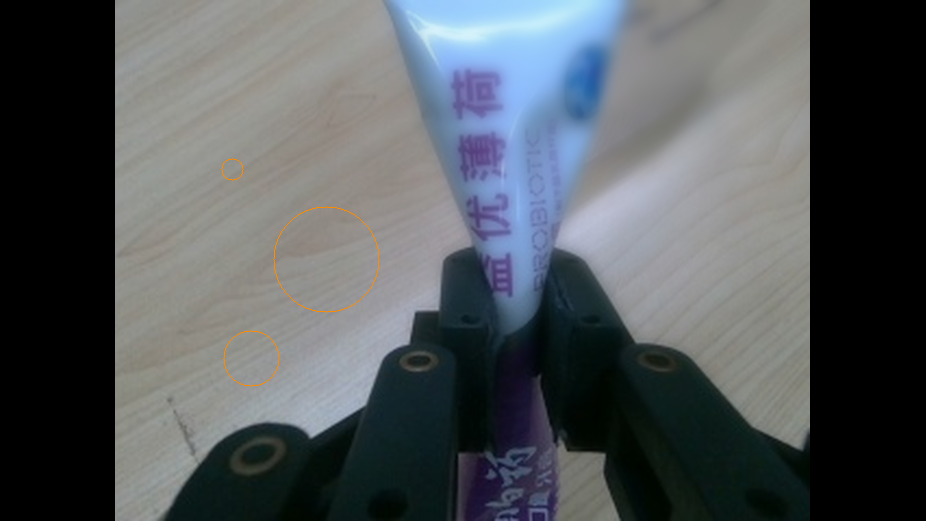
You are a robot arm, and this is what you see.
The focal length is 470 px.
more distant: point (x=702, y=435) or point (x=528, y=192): Point (x=528, y=192)
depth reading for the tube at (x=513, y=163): 7.7 centimetres
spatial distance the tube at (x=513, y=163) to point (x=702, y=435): 4.7 centimetres
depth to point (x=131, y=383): 22.0 centimetres
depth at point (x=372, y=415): 6.1 centimetres
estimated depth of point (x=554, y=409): 8.7 centimetres
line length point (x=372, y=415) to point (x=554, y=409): 3.9 centimetres
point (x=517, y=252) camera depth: 8.4 centimetres
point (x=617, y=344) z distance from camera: 7.8 centimetres
